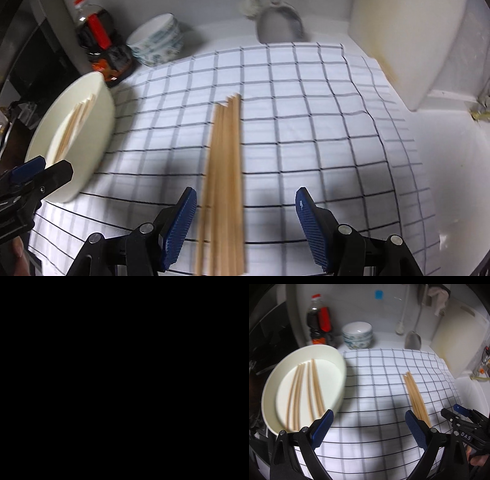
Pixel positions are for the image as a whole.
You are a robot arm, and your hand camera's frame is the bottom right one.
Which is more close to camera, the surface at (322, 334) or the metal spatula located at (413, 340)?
the surface at (322, 334)
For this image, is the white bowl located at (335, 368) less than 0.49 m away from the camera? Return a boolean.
true
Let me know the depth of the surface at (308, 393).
0.215 m
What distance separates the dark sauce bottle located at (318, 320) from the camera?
0.226 m
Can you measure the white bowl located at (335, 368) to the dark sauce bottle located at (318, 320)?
0.191 m
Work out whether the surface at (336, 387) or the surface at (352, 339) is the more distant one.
the surface at (352, 339)
